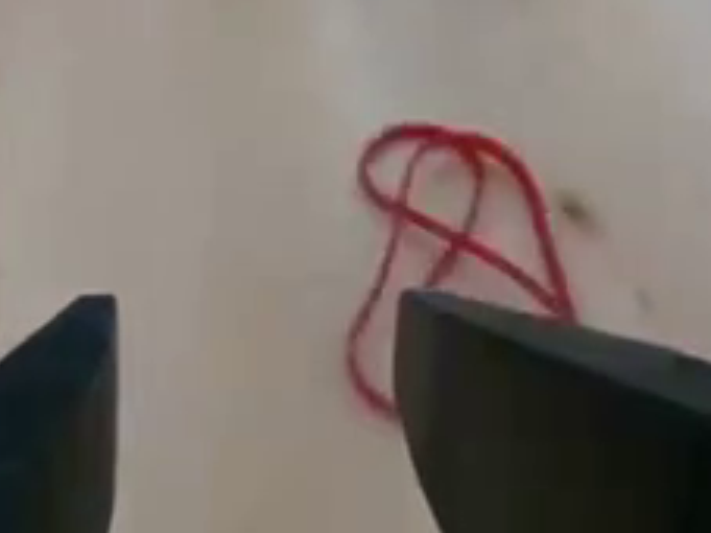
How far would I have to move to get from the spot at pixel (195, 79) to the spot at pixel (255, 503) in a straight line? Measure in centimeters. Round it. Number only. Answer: 11
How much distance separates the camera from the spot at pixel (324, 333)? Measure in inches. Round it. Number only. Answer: 8
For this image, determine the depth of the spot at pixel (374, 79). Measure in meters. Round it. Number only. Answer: 0.25
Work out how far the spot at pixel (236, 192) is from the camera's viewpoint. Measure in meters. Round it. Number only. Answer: 0.23
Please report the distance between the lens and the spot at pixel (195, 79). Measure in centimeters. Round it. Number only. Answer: 25
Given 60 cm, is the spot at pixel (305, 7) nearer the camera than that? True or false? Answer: true
